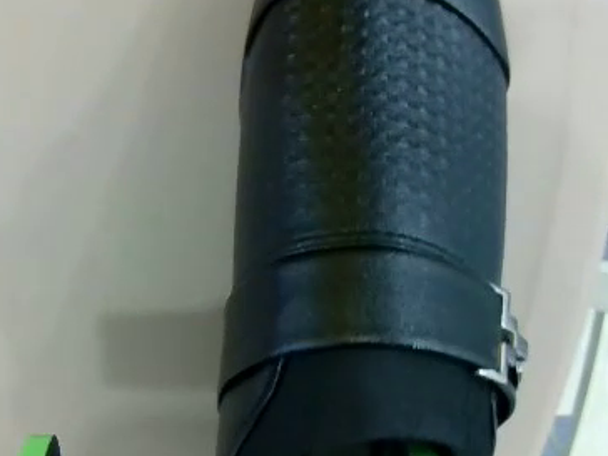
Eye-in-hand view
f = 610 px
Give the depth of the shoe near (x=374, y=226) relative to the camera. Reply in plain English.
The depth is 136 millimeters.
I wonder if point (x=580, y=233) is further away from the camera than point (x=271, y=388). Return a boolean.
true
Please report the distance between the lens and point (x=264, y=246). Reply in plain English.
Approximately 145 millimeters.
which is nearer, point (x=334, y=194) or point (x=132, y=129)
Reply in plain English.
I'd say point (x=334, y=194).
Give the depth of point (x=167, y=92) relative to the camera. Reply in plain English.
Somewhere near 190 millimeters.
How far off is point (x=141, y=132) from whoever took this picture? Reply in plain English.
It's roughly 191 millimeters from the lens.
